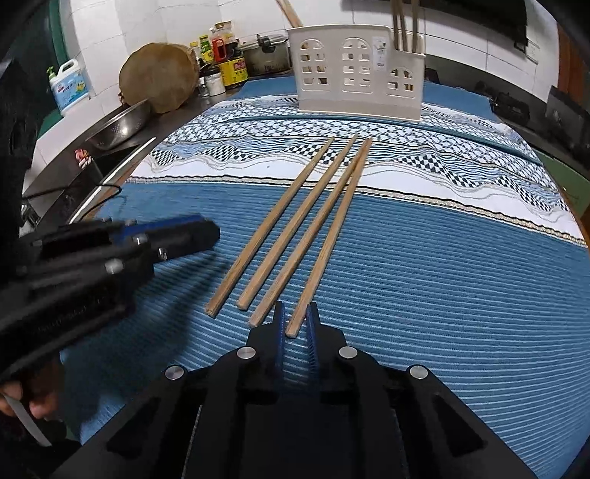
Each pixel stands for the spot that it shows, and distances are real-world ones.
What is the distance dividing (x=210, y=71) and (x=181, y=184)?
668mm

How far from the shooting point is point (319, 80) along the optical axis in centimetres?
28.0

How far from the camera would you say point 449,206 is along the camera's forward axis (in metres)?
0.168

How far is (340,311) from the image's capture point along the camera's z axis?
0.126 metres

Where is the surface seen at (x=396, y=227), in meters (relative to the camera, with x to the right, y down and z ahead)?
(0.075, -0.010, 0.161)

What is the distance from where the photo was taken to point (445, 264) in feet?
0.442

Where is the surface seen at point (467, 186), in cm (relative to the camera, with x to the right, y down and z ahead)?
(17.4, -5.6, 18.3)

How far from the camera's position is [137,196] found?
0.252 metres

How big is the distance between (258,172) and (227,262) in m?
0.112

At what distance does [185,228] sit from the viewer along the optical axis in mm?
112

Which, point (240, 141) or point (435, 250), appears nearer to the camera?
point (435, 250)

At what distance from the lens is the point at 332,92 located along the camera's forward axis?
287mm

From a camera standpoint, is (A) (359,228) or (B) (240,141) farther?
(B) (240,141)

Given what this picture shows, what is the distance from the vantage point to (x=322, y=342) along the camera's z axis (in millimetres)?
87

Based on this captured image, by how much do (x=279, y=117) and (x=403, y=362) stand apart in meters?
0.354

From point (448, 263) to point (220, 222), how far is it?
181 mm

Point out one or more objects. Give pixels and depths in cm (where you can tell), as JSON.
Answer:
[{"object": "detergent bottle", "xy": [69, 87]}, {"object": "round wooden board", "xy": [158, 77], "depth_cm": 56.2}, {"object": "metal bowl", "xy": [120, 124], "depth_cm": 51.1}, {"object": "white utensil holder", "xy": [354, 70], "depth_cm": 24.9}, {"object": "blue patterned cloth", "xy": [445, 277], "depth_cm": 12.8}]

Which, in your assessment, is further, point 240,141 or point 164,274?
point 240,141
